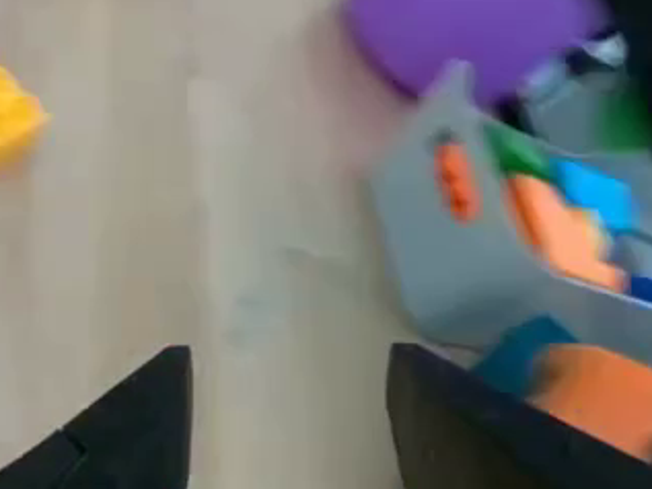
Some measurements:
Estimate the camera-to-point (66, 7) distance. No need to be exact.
32 cm
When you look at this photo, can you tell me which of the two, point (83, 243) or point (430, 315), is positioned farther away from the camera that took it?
Point (430, 315)
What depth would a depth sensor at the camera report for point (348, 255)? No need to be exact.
36 cm
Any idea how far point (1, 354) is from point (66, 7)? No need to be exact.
19 cm
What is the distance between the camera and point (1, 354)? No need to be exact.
21 cm
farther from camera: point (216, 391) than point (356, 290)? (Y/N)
N
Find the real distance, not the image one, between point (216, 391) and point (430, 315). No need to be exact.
13 cm
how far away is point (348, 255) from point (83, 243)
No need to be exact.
15 cm
